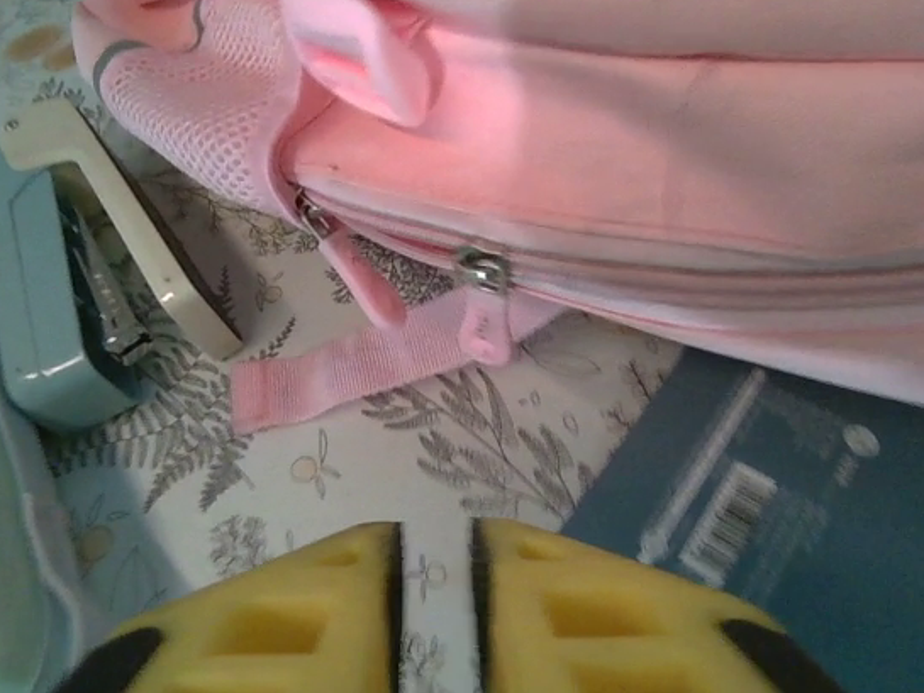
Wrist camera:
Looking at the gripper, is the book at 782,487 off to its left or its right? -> right
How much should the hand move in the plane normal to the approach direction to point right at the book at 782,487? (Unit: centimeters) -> right by 9 and down by 4
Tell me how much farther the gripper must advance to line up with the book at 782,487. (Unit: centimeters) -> 6
